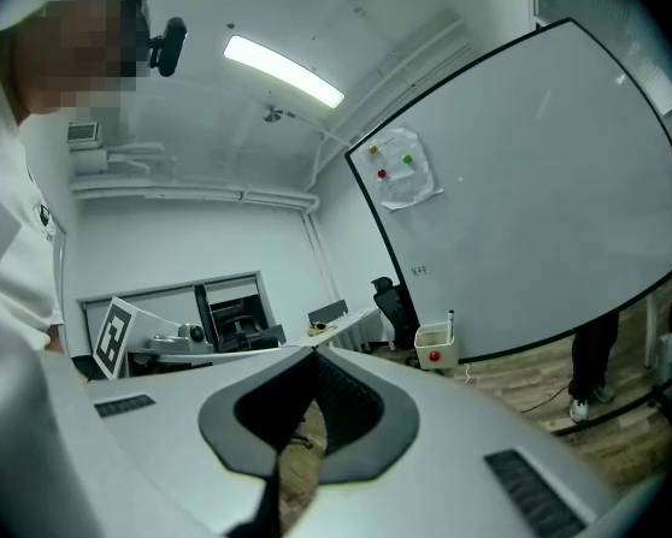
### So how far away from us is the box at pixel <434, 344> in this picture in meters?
0.53 metres

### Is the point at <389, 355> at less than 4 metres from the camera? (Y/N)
Y

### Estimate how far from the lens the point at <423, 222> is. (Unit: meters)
0.56 metres

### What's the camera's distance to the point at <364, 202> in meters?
2.68 metres

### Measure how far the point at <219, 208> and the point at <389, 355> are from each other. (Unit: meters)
3.19 metres

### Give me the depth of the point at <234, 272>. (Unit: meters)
2.13 metres

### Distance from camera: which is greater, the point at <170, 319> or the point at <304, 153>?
The point at <304, 153>

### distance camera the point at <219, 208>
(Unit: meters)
2.16 metres

